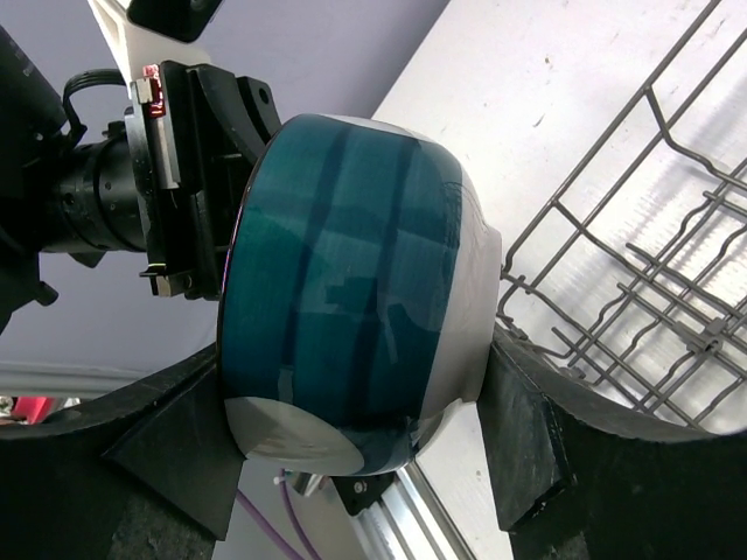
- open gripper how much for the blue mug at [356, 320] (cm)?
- approximately 6.8 cm
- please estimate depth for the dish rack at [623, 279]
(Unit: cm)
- approximately 34.4 cm
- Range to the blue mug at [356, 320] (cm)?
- approximately 10.0 cm
